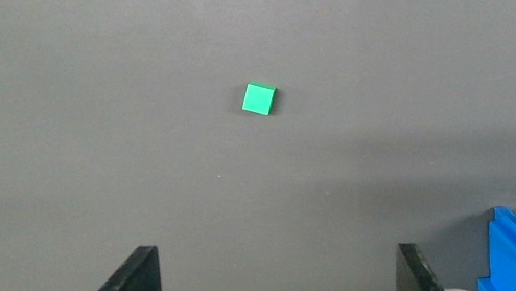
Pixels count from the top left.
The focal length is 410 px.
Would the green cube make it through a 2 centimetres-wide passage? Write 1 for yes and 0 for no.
0
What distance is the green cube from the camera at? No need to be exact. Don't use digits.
fifty-four centimetres
